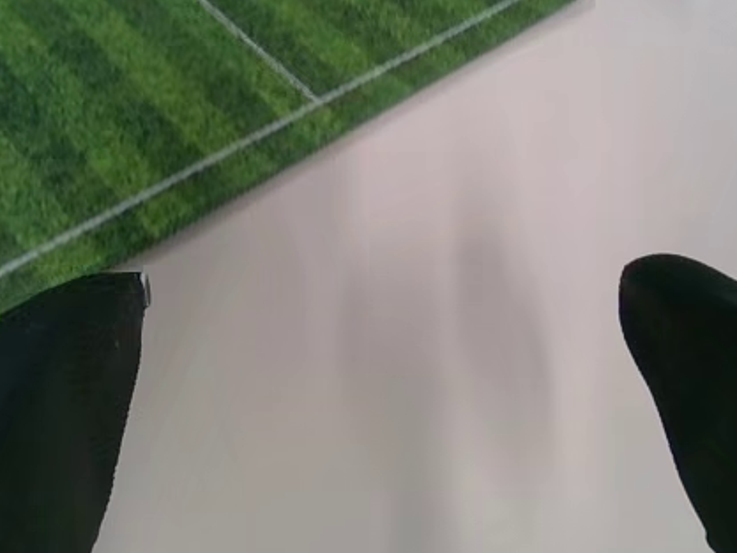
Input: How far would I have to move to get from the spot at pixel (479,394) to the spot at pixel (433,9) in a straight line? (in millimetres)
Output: 130 millimetres
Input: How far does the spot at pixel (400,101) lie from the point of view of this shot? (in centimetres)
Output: 19.3 centimetres
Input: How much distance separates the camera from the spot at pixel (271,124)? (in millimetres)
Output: 183 millimetres
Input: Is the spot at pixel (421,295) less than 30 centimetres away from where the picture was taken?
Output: yes
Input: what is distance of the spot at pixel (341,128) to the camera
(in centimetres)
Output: 18.5 centimetres
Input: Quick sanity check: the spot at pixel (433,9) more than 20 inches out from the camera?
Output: no
